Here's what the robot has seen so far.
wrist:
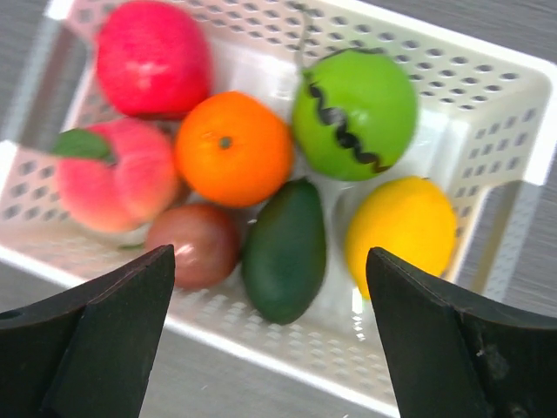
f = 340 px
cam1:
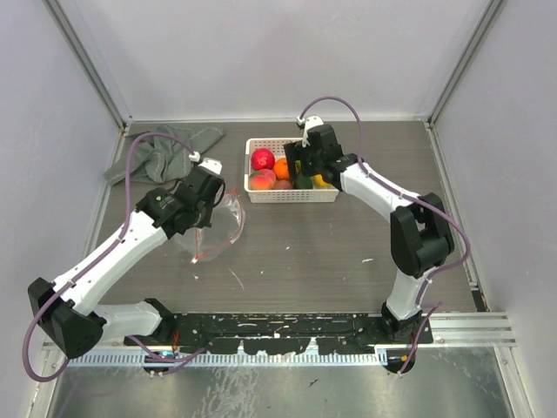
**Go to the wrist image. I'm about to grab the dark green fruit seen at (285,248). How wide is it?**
About 2.2 in

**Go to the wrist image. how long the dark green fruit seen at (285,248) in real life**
About 3.6 in

